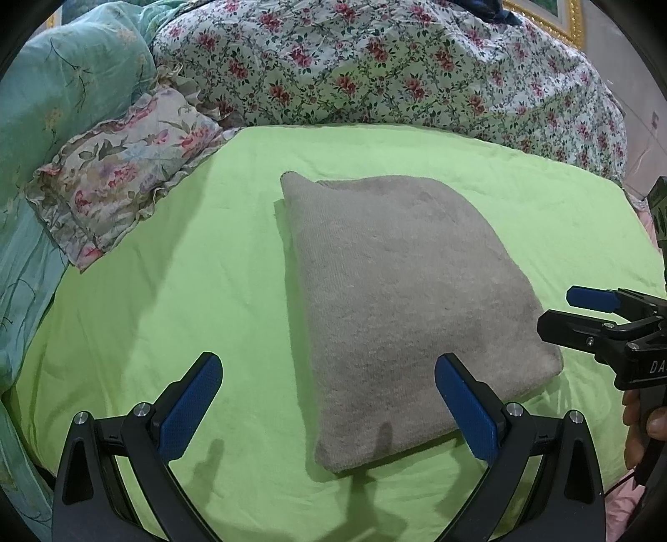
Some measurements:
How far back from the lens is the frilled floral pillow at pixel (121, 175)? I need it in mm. Close to 303mm.
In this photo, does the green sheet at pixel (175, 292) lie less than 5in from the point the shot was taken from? No.
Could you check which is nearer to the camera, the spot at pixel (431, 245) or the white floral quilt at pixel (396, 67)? The spot at pixel (431, 245), it seems.
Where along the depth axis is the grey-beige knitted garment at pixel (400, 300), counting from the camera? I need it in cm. 18.1cm from the camera.
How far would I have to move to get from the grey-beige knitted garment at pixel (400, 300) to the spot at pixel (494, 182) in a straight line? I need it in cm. Approximately 37.1cm.
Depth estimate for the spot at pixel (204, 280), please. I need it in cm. Depth: 27.3cm.
